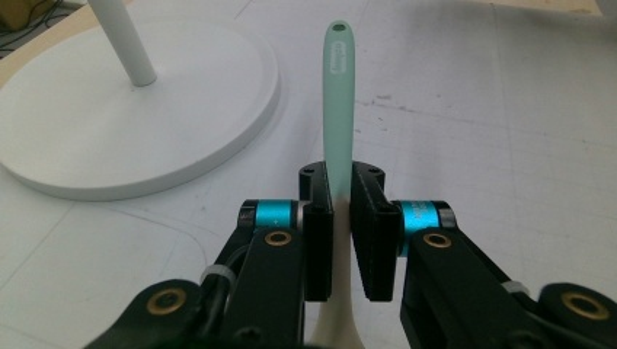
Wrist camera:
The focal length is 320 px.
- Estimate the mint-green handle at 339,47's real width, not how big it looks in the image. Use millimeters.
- ~10 mm
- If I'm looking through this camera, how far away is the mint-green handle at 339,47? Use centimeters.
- ~12.9 cm
